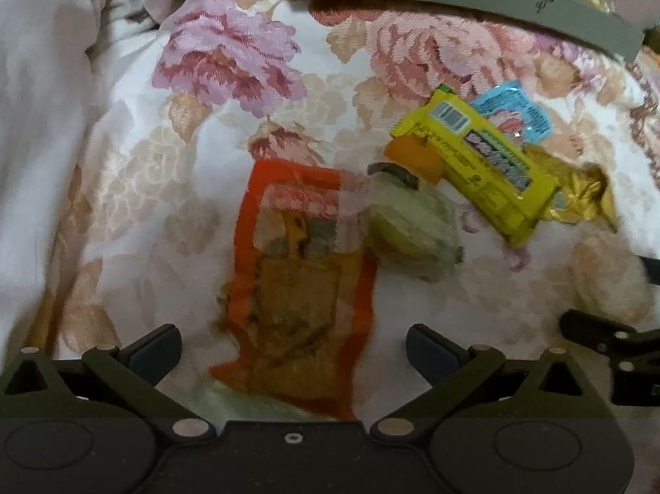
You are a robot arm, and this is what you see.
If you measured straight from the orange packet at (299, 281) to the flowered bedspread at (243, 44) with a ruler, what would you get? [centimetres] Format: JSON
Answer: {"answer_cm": 16.8}
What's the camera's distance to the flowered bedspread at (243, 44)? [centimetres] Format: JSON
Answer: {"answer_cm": 20.8}
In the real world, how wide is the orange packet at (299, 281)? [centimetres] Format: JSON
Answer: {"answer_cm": 6.5}
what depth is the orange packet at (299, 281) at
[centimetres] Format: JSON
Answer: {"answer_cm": 15.0}
